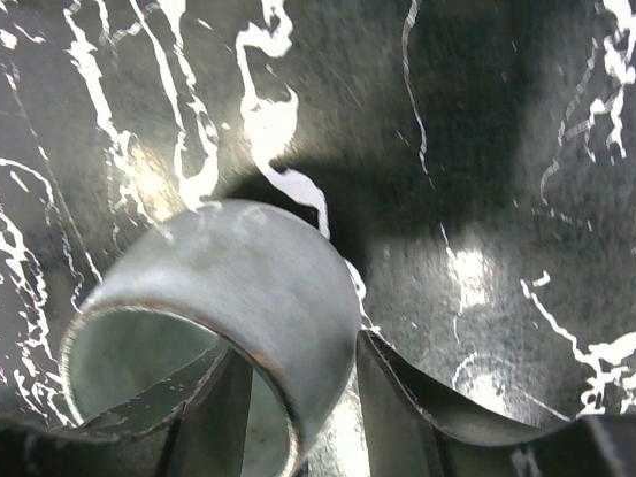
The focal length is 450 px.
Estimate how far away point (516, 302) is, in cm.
18.1
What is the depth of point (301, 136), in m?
0.174
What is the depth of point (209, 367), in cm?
10.4
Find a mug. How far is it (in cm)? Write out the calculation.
Pixel: (235, 270)
Edge pixels: (104, 276), (338, 397)
Apparent size = √((338 − 104)² + (397 − 276)²) = 263 px
Physical size ≈ 8.2 cm
Distance from the camera = focal length × physical size ÷ apparent size = 450 × 8.2 ÷ 263 = 14.0 cm
